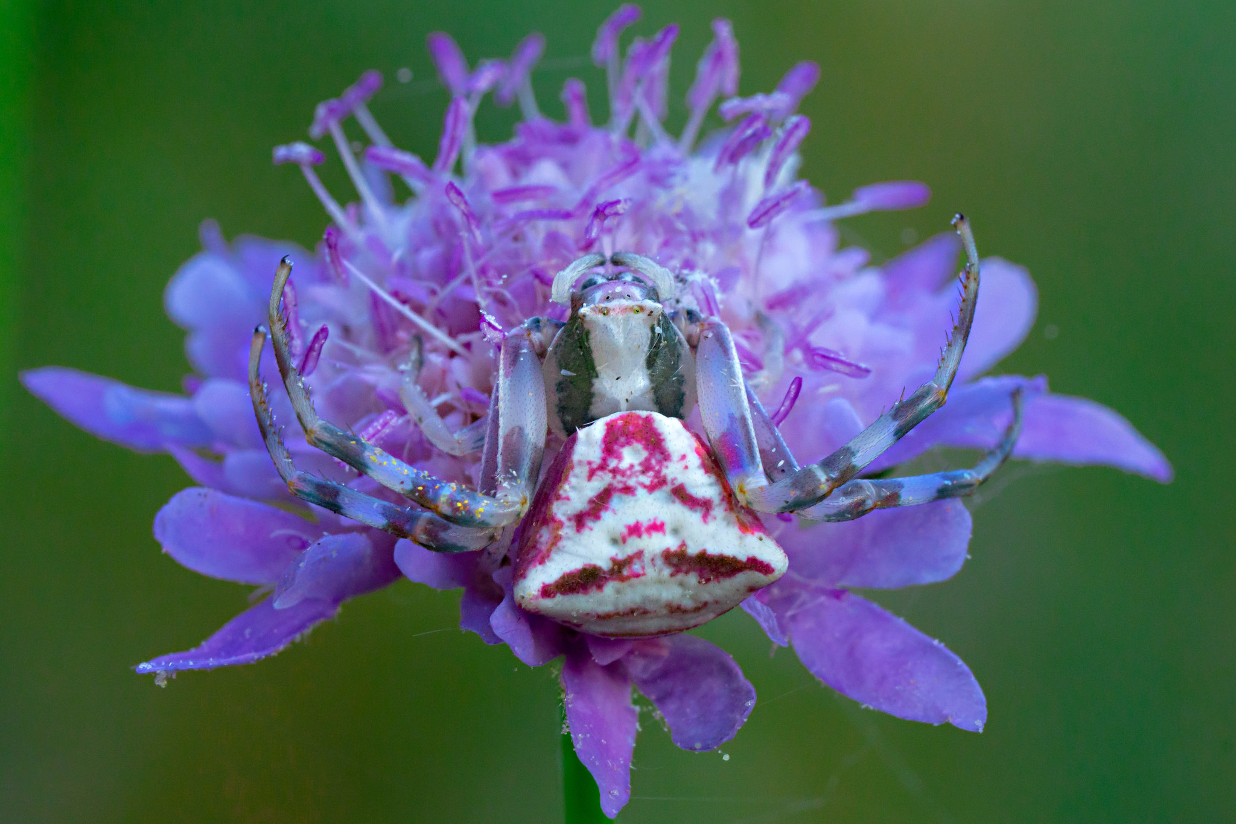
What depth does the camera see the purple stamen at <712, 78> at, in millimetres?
41mm.

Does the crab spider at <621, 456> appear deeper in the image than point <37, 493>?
No.

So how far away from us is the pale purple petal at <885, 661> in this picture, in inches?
1.3in.

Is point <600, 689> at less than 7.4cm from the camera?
Yes.

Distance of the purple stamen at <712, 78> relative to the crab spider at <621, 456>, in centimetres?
1.5cm.

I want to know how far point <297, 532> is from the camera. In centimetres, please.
3.3cm.

